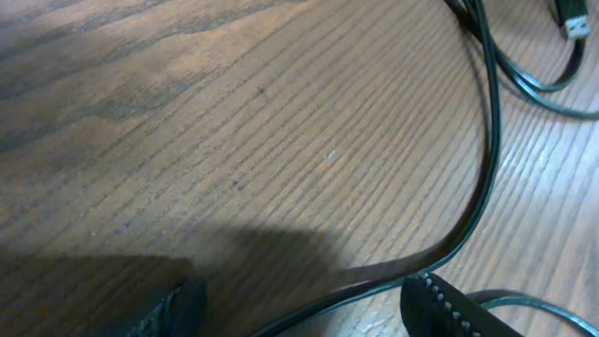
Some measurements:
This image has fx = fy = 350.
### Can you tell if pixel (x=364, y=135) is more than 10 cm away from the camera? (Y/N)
Y

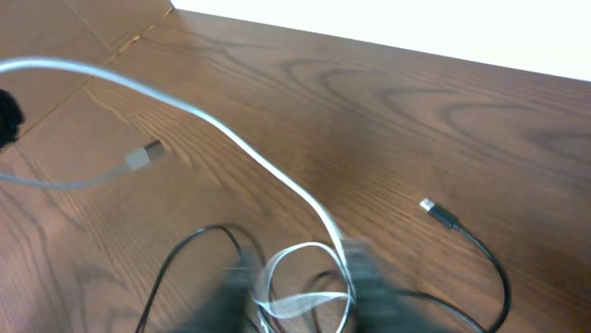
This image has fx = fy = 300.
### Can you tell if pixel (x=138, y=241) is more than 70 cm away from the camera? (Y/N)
N

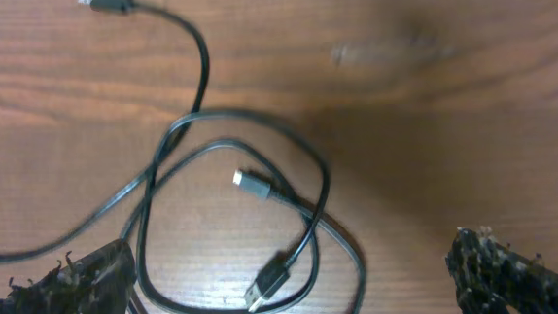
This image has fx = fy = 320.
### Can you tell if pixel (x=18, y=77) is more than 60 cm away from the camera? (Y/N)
N

